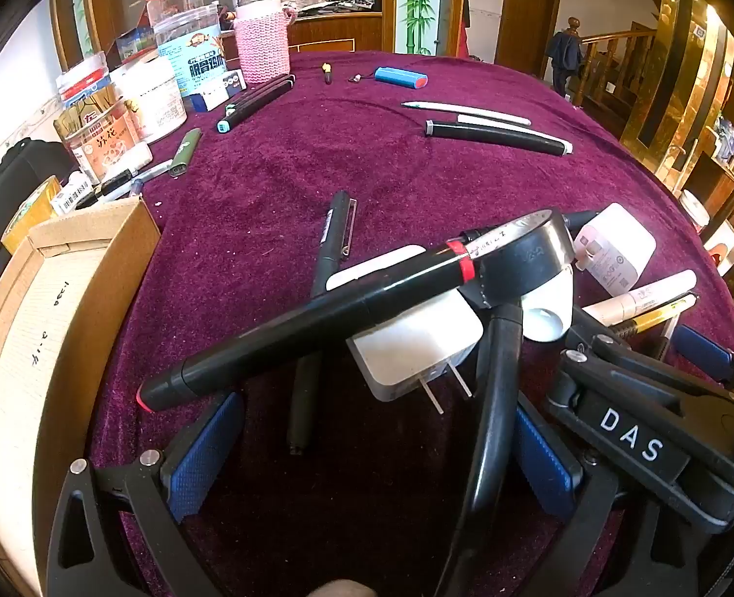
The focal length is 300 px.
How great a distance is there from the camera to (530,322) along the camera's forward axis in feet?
0.375

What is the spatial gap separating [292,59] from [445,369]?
0.608m

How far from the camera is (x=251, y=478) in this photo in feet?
0.304

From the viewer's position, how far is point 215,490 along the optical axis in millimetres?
88

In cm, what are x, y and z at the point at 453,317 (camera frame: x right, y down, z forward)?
(3.0, 0.6, 10.2)

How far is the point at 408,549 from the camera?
0.078 meters

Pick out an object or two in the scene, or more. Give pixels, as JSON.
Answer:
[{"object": "cardboard box", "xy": [81, 268]}, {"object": "pink knitted bottle", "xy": [262, 39]}]

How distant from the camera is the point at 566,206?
0.181m

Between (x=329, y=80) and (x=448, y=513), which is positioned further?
(x=329, y=80)

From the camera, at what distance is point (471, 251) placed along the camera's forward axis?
93 mm

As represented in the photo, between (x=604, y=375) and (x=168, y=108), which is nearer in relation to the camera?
(x=604, y=375)

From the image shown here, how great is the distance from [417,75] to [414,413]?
0.392 metres

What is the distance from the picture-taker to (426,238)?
15.8 cm

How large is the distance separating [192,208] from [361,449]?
0.610 feet

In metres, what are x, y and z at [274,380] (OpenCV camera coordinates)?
(-0.038, 0.033, 0.115)

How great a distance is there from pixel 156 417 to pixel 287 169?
0.585ft

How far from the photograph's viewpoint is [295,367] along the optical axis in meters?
0.118

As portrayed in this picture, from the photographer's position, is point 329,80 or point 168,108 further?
point 329,80
